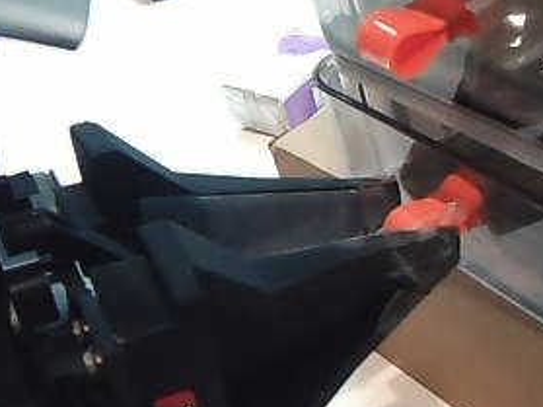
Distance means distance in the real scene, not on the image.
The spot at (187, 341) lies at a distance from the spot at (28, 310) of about 3.1 cm.
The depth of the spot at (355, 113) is 24.4 cm.
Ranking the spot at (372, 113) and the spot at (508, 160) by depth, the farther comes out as the spot at (372, 113).
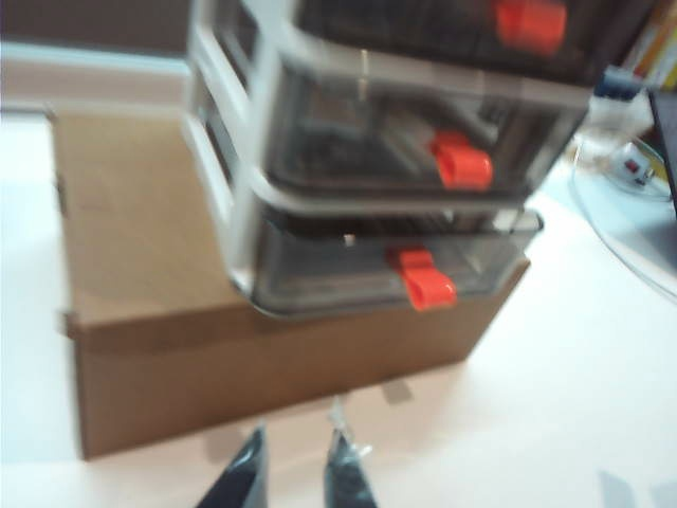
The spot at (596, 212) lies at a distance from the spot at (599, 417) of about 35.3 cm.
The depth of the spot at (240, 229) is 18.4 cm.
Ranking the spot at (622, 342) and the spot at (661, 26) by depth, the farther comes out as the spot at (661, 26).
